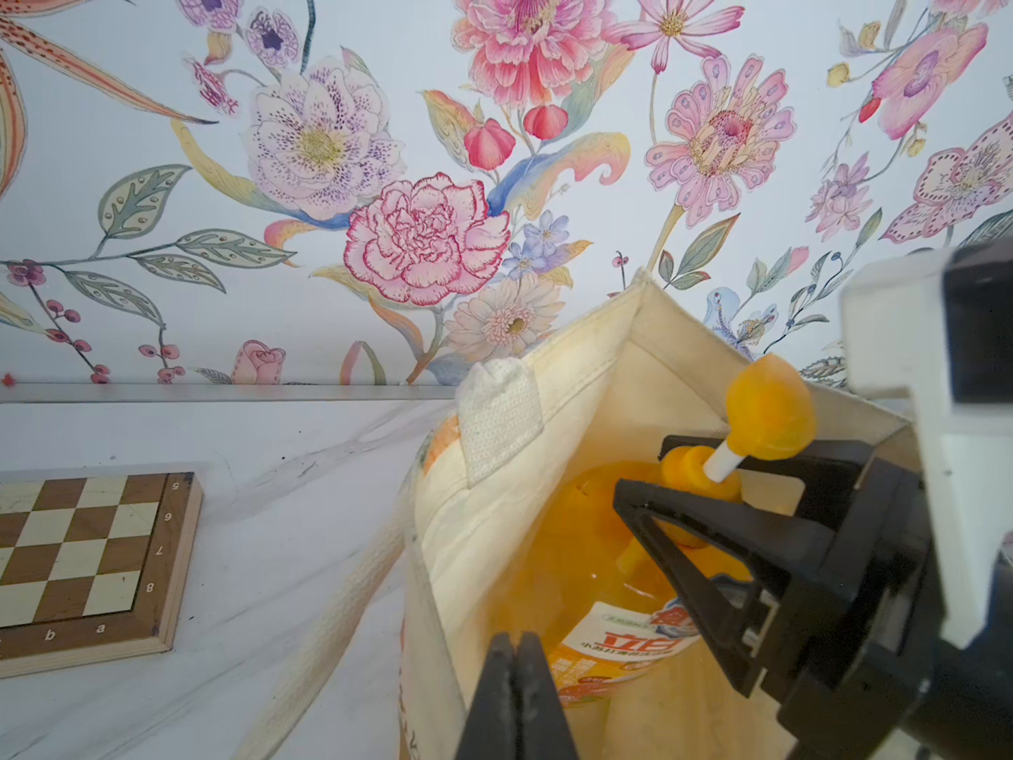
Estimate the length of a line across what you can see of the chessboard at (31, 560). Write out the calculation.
True size ≈ 12.7 cm
Edges: (26, 482), (38, 670)
Apparent size = √((38 − 26)² + (670 − 482)²) = 188 px
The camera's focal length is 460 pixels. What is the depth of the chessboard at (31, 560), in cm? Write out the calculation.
Depth = focal length × true size ÷ apparent size = 460 × 12.7 ÷ 188 = 31.1 cm
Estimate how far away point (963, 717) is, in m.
0.119
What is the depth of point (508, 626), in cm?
22.8
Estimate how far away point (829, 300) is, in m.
0.656
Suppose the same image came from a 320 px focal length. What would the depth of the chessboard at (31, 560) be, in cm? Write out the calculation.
Depth = focal length × true size ÷ apparent size = 320 × 12.7 ÷ 188 = 21.6 cm
